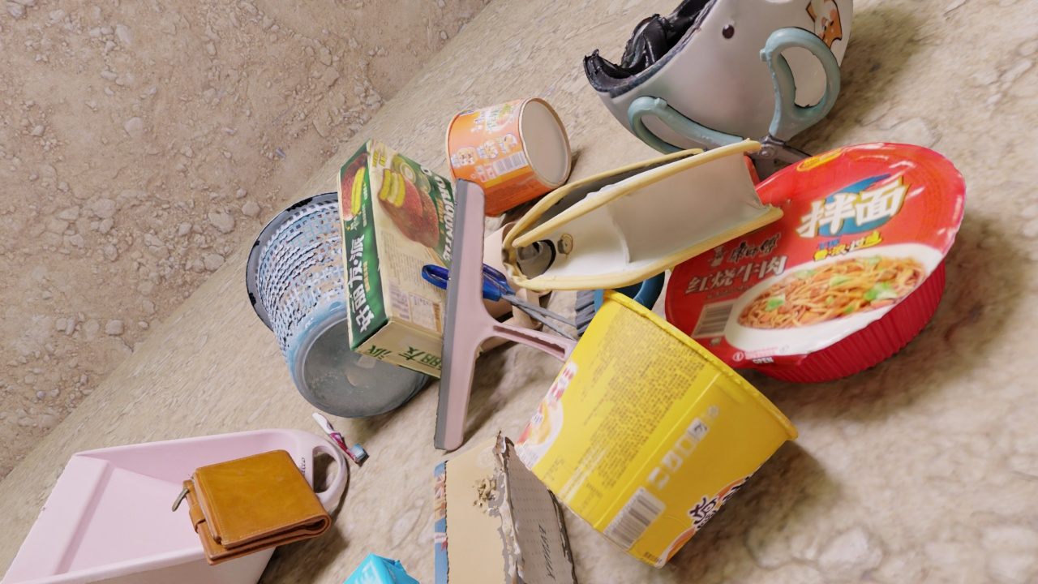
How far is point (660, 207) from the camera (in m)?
0.477
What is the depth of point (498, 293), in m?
0.672
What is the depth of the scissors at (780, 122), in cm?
59.2
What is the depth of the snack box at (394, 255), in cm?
74.4
